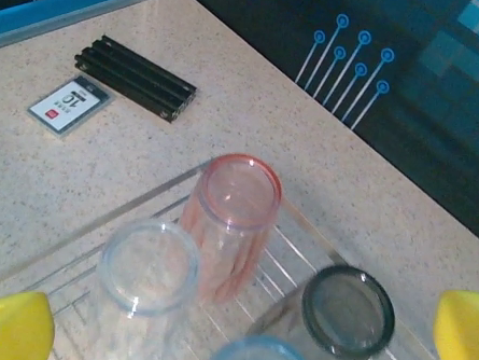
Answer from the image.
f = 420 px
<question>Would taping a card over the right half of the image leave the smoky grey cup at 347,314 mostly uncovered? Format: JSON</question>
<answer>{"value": "no"}</answer>
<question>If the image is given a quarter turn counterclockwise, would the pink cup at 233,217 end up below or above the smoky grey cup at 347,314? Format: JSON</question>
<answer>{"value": "below"}</answer>
